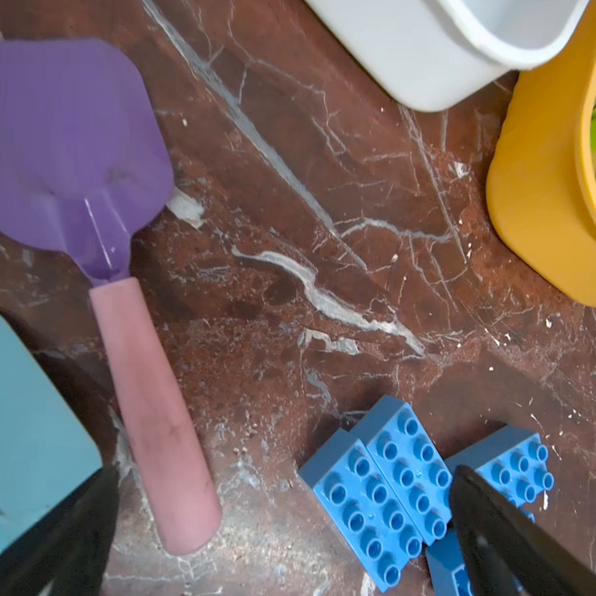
State whether the lego at column 508, row 458 appears to the right or left of the fingertips in the image. right
On the image's horizontal axis, does the blue brick at column 339, row 473 fall left or right of the lego at column 508, row 458? left
Would the fingertips overshoot the level of the blue brick at column 339, row 473 were the gripper moved 7 cm forward along its axis? Write 1 for yes and 0 for no. 1
Hey, if I nudge the gripper 20 cm forward, are the fingertips going to end up past the lego at column 508, row 458? Write 1 for yes and 0 for no. 1
